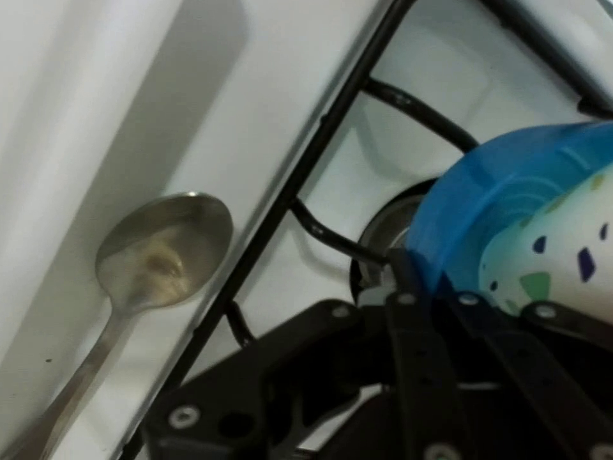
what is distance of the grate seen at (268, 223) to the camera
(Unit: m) 0.205 meters.
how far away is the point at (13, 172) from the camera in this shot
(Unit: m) 0.129 meters.
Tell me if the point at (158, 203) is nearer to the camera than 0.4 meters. Yes.
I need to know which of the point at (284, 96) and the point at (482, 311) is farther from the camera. The point at (284, 96).
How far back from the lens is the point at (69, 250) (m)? 0.174 meters.
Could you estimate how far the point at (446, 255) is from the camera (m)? 0.141 meters.
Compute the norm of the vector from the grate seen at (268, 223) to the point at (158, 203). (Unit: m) 0.056 meters.
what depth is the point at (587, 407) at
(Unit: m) 0.077 meters.
